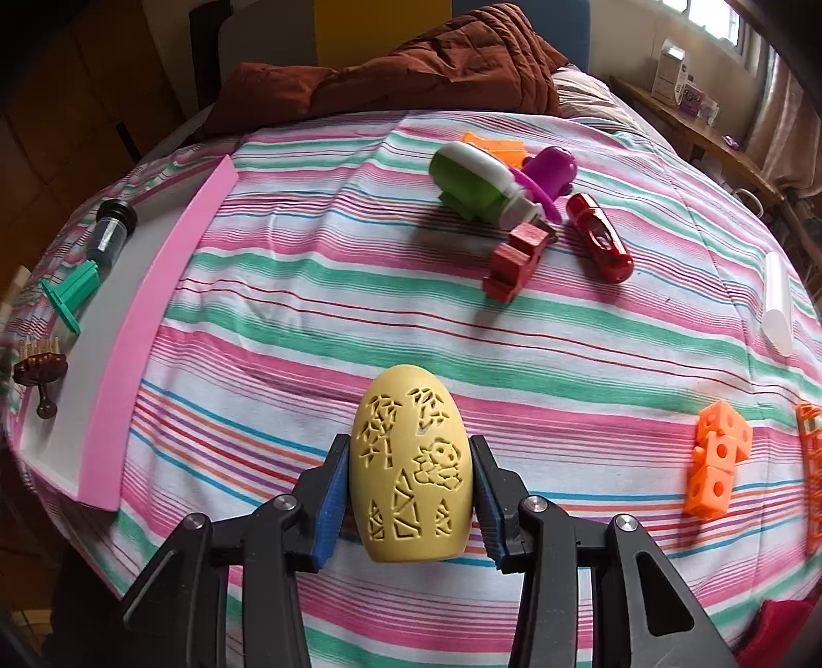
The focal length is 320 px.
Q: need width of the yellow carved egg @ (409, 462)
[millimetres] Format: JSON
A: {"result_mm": 41}
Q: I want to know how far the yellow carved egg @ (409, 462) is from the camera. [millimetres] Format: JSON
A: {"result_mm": 96}
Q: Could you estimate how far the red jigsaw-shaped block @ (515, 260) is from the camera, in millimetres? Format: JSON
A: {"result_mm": 137}
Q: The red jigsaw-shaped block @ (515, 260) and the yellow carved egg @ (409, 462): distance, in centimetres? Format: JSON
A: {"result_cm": 10}
